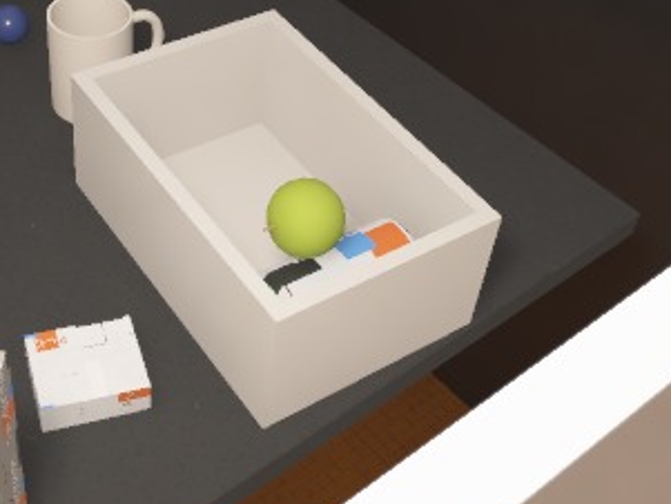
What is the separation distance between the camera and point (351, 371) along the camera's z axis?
0.86m

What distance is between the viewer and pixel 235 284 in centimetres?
78.3

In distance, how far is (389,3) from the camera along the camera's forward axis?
1418 millimetres

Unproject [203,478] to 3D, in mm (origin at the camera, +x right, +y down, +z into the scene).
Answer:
(-92, 158, 802)

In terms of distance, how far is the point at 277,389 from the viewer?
81.1 cm

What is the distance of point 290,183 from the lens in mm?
847

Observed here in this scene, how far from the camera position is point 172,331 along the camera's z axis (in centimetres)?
88.8

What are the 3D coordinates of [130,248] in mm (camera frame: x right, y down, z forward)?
(-170, -2, 934)

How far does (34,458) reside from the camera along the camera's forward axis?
31.31 inches

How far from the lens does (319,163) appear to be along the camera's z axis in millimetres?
1007

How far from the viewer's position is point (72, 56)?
3.238 ft

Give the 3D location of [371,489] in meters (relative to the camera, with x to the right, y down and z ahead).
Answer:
(0.007, 0.045, 0.222)
